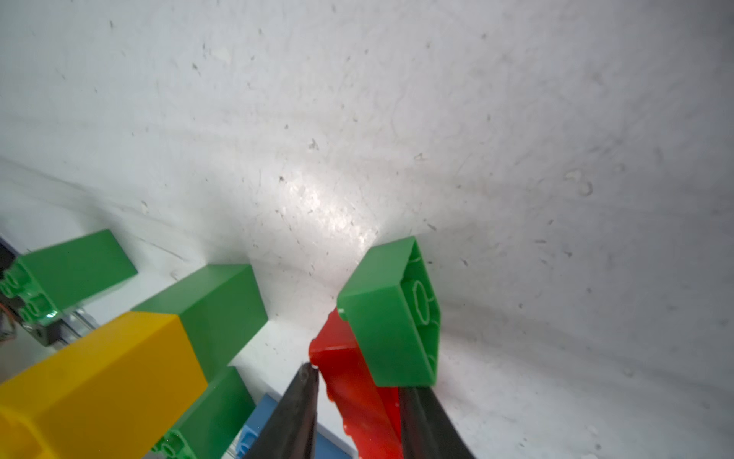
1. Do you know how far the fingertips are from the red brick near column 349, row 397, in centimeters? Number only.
1.0
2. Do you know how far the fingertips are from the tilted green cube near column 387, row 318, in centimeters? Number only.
4.0
